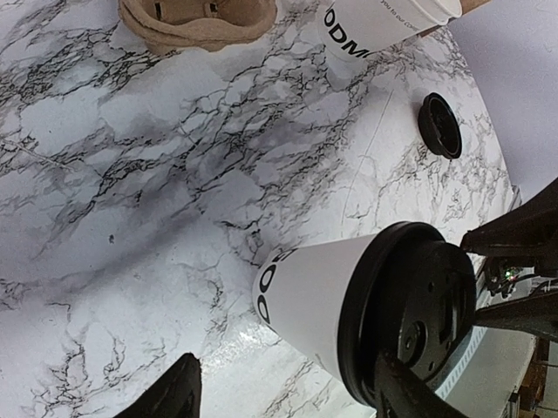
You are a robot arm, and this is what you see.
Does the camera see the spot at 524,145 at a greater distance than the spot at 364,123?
yes

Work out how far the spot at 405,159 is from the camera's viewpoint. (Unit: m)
0.305

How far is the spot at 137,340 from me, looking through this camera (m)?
0.160

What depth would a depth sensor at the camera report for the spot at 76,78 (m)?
0.151

